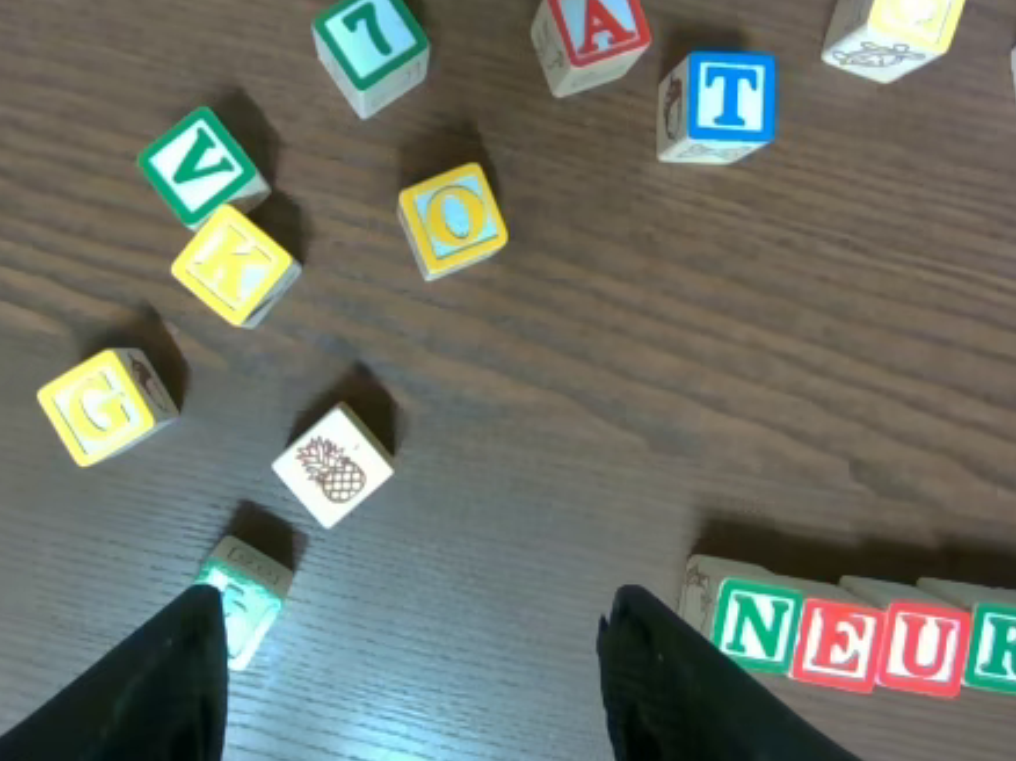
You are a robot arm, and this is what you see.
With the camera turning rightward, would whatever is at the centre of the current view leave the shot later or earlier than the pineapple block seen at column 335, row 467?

later

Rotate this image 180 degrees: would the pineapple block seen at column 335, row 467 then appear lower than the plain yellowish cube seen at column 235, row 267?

no

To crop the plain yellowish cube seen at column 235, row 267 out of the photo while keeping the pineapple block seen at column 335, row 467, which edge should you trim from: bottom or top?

top

